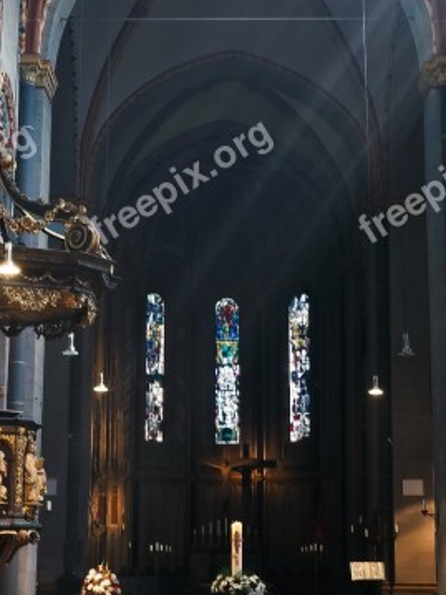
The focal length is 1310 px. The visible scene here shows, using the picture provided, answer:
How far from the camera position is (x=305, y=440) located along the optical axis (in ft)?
139

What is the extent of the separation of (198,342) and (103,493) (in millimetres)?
7432

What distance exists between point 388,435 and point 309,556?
1042 centimetres

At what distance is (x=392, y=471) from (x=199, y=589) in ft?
38.4

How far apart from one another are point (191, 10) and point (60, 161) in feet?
15.8

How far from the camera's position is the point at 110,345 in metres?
39.1

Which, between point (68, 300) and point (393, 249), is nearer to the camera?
point (68, 300)

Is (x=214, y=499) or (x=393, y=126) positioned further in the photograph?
(x=214, y=499)

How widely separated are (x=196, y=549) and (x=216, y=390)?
17.3 ft

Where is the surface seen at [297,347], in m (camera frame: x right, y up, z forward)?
(2.45, -1.63, 43.14)

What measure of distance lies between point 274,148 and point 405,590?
48.3ft

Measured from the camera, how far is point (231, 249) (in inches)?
1736

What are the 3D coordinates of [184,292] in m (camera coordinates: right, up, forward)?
(-1.27, 0.17, 43.69)

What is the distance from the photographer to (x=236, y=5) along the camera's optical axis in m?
31.4

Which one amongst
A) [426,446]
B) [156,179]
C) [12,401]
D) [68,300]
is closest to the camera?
[68,300]

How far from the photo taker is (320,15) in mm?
30856

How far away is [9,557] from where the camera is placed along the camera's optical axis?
1562 centimetres

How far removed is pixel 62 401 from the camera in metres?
31.7

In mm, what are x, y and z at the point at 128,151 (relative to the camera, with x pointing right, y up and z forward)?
(-2563, 3955, 35463)

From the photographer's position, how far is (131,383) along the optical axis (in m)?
41.9

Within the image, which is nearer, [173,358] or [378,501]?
[378,501]

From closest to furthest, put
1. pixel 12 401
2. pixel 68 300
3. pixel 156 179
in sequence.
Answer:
pixel 68 300 → pixel 12 401 → pixel 156 179

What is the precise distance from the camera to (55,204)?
16.0 m
